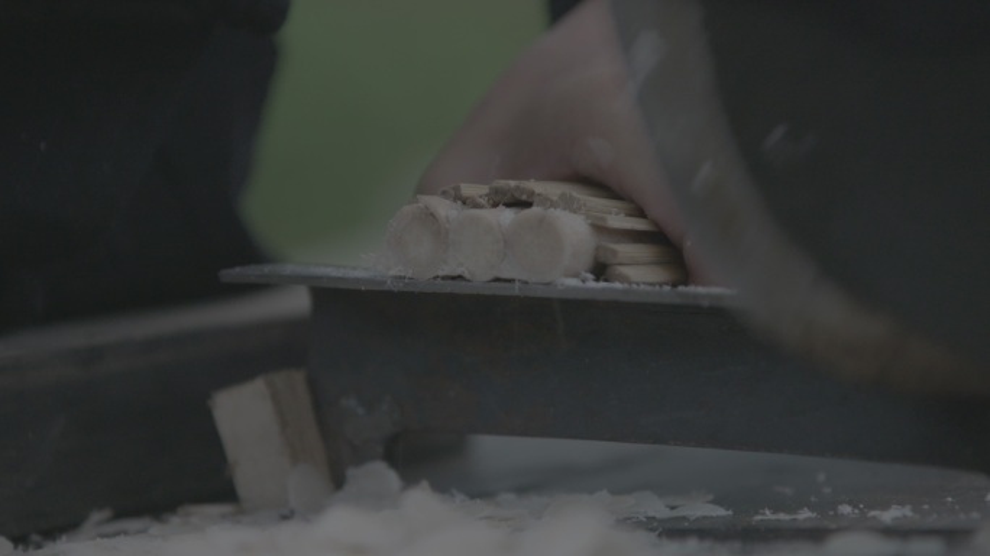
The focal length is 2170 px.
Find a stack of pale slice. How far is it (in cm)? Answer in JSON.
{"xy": [531, 236], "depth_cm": 74.2}
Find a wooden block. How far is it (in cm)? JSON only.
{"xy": [271, 439], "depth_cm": 84.7}
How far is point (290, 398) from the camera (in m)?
0.846
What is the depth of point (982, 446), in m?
0.680
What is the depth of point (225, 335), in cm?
92.2
